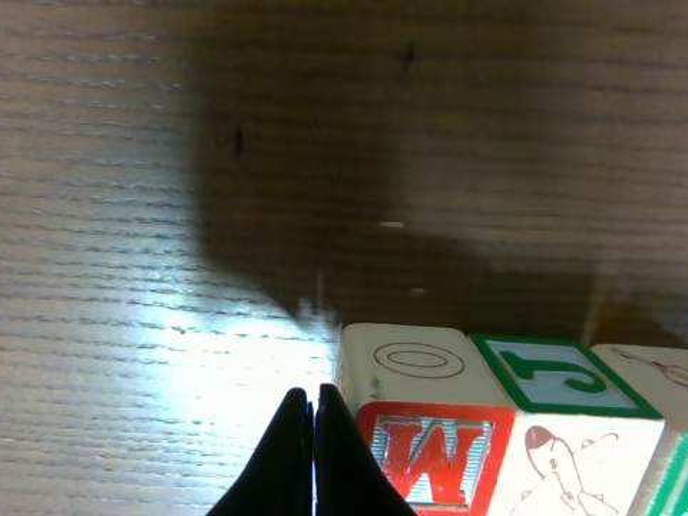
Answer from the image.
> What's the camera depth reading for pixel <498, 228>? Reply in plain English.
0.109m.
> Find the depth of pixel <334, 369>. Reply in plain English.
0.118m.
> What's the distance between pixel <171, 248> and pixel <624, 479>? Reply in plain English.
It comes to 0.106m.
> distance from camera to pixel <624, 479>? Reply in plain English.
It's 0.097m away.
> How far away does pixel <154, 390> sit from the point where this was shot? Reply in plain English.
About 0.115m from the camera.
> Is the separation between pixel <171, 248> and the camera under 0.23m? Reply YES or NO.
YES
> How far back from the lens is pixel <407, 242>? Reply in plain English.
It's 0.108m away.
